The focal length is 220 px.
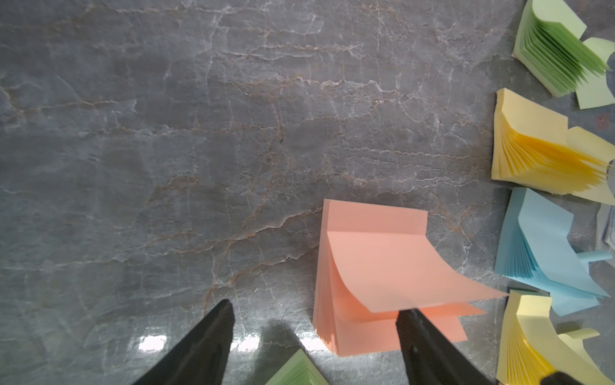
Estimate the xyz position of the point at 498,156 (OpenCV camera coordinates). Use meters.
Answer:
(0.161, -0.027, 0.185)

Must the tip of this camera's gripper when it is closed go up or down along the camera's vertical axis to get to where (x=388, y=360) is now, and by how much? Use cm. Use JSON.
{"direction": "down", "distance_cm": 6.4}

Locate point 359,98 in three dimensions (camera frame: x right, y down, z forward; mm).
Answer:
(33, -60, 148)

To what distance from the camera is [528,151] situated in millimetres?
170

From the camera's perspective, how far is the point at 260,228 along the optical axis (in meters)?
0.126

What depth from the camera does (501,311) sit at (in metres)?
0.194

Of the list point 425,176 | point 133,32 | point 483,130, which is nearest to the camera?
point 133,32

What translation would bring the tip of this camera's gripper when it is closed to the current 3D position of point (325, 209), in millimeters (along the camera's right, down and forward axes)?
(8, -40, 38)

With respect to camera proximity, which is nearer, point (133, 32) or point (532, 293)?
point (133, 32)

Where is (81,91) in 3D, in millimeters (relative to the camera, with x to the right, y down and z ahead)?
(-108, -43, 100)

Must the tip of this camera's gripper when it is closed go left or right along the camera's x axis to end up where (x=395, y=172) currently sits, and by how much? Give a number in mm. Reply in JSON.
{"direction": "right", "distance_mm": 60}

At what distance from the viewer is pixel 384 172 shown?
0.154m

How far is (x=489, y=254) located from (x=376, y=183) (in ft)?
0.431

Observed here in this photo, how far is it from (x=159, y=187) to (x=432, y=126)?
0.188 meters

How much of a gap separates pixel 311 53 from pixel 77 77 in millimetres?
120

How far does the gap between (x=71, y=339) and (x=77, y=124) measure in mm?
93

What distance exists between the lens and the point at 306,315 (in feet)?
0.442

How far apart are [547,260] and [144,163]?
290 mm

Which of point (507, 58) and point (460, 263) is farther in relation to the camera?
point (507, 58)

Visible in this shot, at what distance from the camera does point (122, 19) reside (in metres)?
0.105

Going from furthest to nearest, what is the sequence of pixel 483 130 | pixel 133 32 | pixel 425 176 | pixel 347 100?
pixel 483 130 → pixel 425 176 → pixel 347 100 → pixel 133 32

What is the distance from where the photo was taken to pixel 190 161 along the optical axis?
0.114m

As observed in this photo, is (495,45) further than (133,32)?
Yes

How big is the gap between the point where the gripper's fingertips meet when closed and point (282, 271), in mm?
40

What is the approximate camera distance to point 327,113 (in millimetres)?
140

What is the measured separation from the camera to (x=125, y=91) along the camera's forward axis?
0.105 m

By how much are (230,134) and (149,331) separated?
104 millimetres
